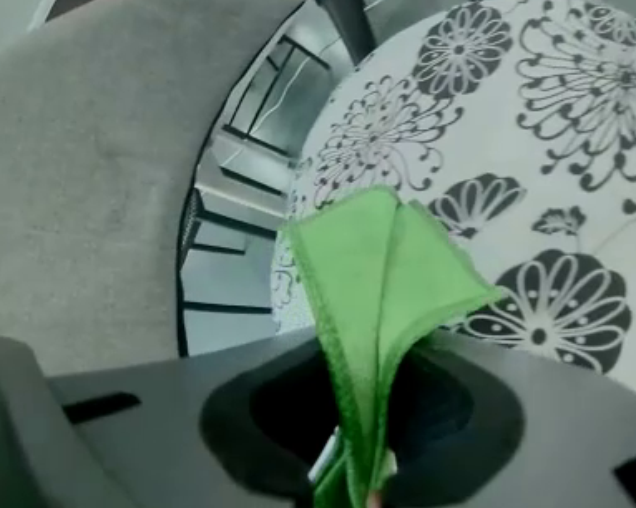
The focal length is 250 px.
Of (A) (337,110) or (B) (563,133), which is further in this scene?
(A) (337,110)

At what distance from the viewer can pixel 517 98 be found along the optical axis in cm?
10.9

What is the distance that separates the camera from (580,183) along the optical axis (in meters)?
0.091

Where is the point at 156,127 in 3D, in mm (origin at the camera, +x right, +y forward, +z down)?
(-155, 201, -109)

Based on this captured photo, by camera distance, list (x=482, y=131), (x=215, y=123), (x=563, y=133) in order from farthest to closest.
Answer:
(x=215, y=123), (x=482, y=131), (x=563, y=133)

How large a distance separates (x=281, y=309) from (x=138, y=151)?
200 mm

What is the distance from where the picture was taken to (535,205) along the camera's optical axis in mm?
109

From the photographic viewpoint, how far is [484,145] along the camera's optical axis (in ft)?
0.425

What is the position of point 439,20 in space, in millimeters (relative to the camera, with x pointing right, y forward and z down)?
(97, 138, -197)

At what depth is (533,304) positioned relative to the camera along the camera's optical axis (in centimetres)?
11.2

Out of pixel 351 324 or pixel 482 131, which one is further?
pixel 482 131

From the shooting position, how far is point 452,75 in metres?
0.139

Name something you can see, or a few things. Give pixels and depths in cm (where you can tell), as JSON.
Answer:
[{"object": "flowered seat", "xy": [620, 143]}, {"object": "backrest", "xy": [68, 178]}, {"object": "green cloth", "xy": [379, 293], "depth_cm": 10.3}]

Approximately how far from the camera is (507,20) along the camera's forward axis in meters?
0.100

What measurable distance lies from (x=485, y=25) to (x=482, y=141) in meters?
0.102

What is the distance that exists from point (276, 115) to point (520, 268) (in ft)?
4.070

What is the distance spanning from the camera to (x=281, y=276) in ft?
0.834

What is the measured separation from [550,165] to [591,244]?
0.054 metres
